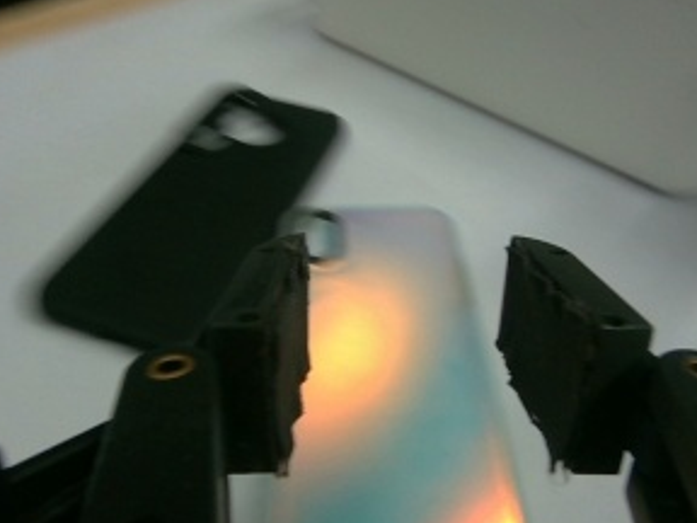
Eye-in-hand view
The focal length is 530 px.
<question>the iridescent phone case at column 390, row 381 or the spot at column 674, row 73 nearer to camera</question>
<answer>The iridescent phone case at column 390, row 381 is closest.</answer>
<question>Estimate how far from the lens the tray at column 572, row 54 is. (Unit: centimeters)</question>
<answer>Somewhere near 25.1 centimeters.</answer>
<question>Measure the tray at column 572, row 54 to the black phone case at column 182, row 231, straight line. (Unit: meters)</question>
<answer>Just about 0.200 meters.</answer>
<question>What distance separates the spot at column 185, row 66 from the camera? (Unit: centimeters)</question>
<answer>Roughly 33.1 centimeters from the viewpoint.</answer>
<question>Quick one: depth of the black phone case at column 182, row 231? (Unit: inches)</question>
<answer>Approximately 8.8 inches.</answer>
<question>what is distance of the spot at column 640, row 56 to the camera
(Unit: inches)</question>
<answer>About 9.1 inches.</answer>
